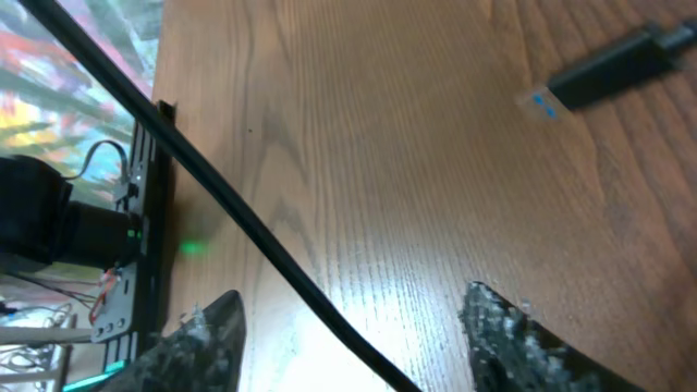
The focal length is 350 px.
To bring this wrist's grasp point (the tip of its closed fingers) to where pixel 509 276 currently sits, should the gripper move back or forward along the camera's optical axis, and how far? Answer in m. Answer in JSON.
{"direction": "forward", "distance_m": 0.105}

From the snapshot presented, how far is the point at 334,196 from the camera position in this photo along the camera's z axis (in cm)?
28.7

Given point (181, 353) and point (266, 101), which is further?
point (266, 101)

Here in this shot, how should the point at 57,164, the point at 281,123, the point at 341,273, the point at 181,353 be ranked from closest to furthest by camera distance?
1. the point at 181,353
2. the point at 341,273
3. the point at 281,123
4. the point at 57,164

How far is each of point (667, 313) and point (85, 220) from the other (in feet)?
1.424

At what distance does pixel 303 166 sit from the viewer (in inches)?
12.54

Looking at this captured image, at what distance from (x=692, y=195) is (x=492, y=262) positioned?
0.098m

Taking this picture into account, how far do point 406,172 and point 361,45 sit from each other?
14.6cm

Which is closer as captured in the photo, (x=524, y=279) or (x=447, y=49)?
(x=524, y=279)

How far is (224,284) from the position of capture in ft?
1.057

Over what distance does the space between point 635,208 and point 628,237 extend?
16 millimetres

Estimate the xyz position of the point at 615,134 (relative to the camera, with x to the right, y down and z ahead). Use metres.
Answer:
(0.150, -0.033, 0.194)

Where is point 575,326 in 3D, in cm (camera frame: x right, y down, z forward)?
(11.6, 6.6, 17.6)

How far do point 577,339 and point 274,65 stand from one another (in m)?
0.364

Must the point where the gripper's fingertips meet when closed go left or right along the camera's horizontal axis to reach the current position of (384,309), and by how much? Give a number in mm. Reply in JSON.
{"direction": "right", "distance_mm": 26}

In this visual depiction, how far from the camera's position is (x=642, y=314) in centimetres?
16.5

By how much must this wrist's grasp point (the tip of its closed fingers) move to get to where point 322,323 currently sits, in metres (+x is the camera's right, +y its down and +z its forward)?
(-0.016, 0.058, 0.159)

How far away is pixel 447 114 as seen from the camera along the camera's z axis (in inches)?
10.08

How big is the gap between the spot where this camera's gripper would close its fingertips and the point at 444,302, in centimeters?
13.7

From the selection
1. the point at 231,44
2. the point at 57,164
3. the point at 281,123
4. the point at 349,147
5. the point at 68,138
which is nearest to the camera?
the point at 349,147

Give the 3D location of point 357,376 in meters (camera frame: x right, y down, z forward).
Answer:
(0.008, 0.118, 0.228)

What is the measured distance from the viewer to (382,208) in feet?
0.851

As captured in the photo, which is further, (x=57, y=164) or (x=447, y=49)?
(x=57, y=164)

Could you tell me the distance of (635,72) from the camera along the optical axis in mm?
190

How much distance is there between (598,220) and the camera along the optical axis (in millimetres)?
186

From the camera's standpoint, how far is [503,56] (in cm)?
24.7

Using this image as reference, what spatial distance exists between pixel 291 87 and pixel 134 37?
24.97 inches
